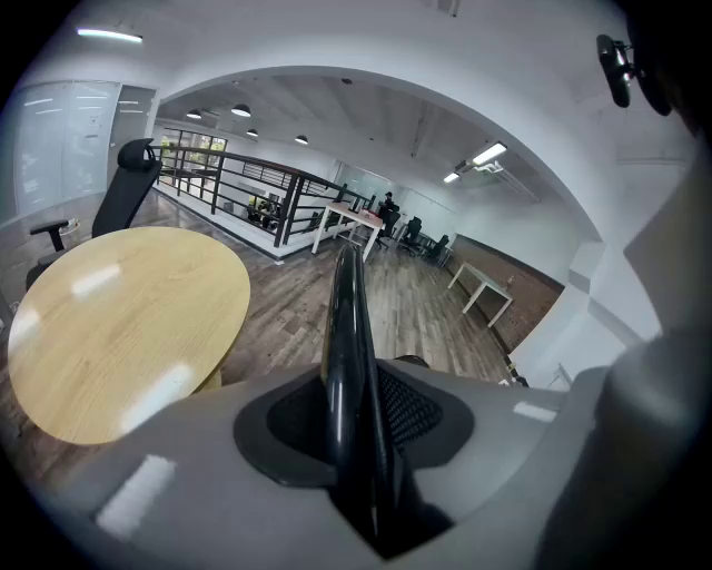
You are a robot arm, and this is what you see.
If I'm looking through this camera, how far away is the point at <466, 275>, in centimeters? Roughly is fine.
426 centimeters.
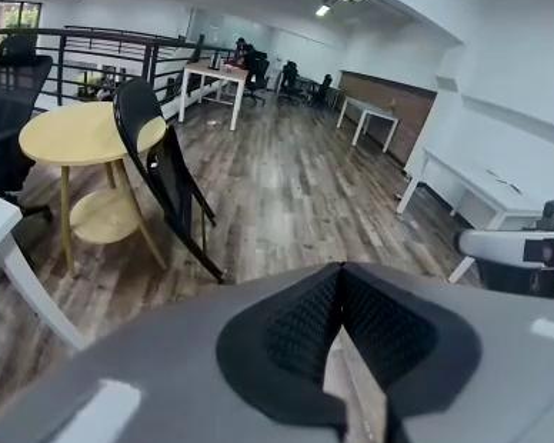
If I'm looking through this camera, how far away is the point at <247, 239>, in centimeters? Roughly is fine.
148 centimeters.
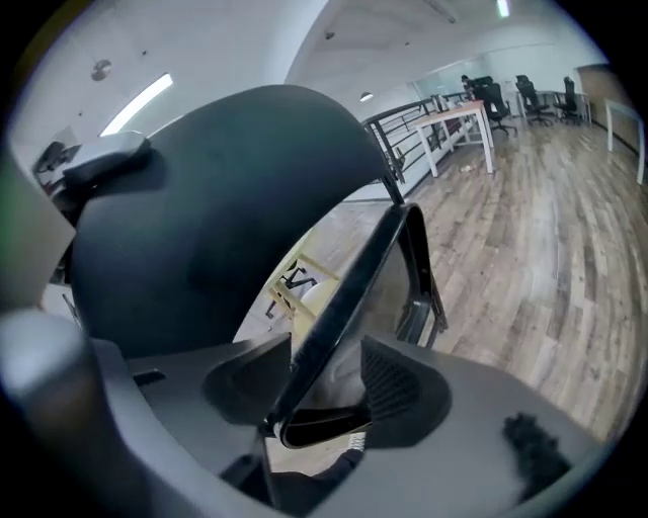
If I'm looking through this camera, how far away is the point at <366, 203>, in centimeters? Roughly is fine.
220 centimeters.
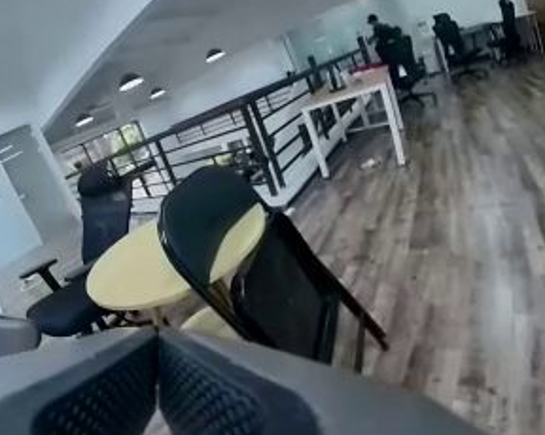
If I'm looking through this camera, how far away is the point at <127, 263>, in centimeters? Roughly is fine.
78 centimeters.
